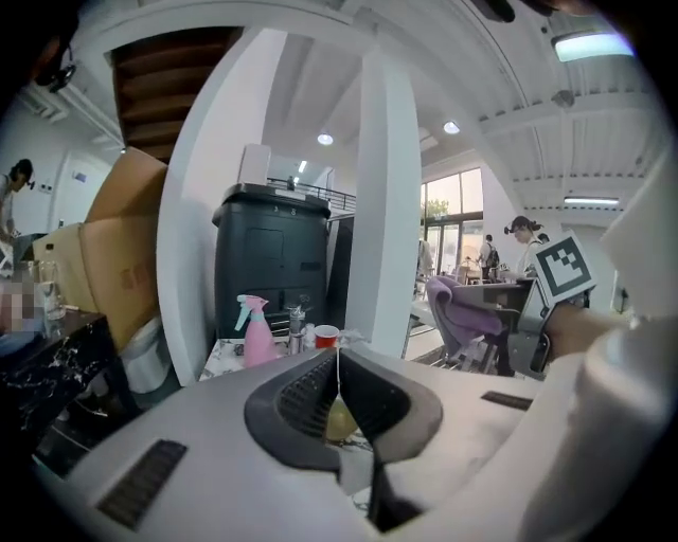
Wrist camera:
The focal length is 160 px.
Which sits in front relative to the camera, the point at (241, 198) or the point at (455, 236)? The point at (241, 198).
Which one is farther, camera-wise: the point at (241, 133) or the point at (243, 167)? The point at (243, 167).
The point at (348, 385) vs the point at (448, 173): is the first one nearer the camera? Yes.
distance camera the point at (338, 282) 104.2 cm.
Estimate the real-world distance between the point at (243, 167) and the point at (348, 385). 186.0 cm.
